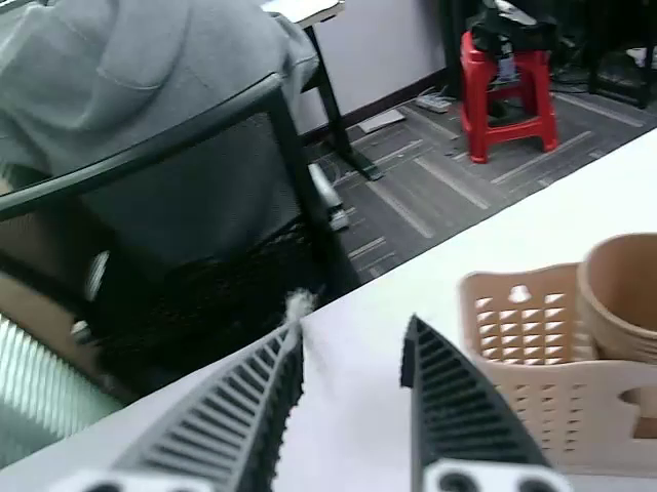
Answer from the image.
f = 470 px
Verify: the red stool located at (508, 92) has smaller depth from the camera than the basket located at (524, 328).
no
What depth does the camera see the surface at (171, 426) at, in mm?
Close to 87 millimeters.
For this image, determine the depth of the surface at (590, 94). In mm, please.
About 1850 millimeters from the camera.
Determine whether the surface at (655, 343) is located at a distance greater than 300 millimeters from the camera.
no
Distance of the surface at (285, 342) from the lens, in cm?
Looks like 11.6 centimeters.
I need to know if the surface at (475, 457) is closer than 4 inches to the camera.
yes
